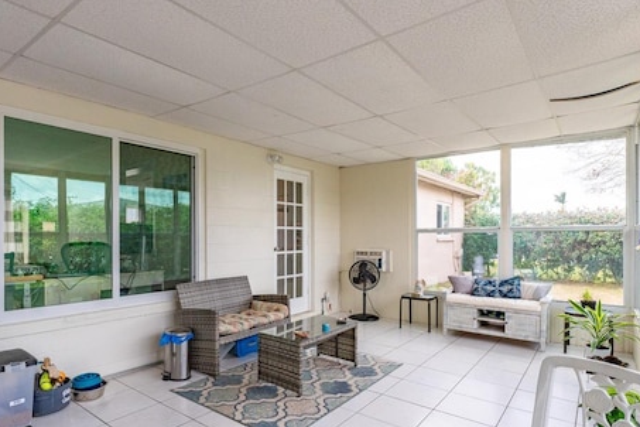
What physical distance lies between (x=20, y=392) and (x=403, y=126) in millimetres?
4272

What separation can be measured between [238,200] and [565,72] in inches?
139

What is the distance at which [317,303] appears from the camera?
6.18 metres

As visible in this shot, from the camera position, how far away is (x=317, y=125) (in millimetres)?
4281

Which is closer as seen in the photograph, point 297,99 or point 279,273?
point 297,99

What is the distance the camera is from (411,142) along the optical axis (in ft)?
16.9

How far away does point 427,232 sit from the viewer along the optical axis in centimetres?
608

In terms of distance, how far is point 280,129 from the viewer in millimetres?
4407

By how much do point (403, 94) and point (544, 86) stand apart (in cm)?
114

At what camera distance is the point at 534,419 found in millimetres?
1504

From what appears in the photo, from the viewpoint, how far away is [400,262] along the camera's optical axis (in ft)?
20.3

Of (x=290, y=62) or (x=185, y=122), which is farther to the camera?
(x=185, y=122)

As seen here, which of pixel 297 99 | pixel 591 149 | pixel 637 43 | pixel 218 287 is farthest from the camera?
pixel 591 149

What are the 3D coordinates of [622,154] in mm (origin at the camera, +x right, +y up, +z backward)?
(3602, 690, -4955)

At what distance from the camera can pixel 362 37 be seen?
2466mm

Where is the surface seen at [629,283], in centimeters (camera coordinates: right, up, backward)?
(365, -85, -482)

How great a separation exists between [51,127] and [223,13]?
7.00ft

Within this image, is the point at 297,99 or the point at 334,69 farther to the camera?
the point at 297,99

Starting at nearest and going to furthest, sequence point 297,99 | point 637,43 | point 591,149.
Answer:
point 637,43 → point 297,99 → point 591,149

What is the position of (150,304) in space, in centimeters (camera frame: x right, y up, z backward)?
(-180, -96, -375)

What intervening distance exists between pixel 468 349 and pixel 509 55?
11.0 feet

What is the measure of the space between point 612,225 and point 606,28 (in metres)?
3.28

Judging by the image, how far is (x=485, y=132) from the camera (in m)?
4.77
